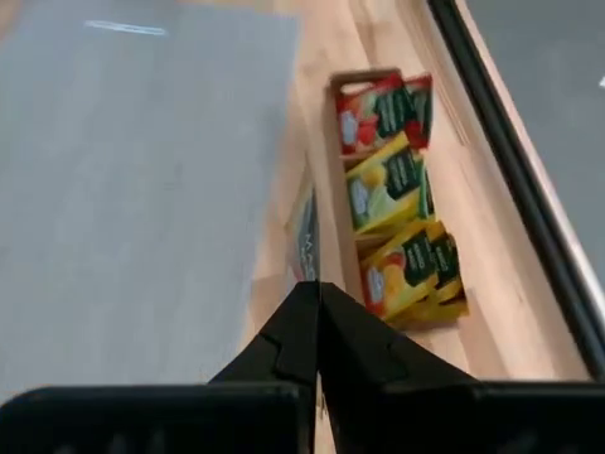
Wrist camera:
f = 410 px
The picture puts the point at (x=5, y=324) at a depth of 36 cm.
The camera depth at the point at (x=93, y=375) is 35 cm.
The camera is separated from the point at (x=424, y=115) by 37 cm.
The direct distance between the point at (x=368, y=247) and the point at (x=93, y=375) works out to 26 cm.
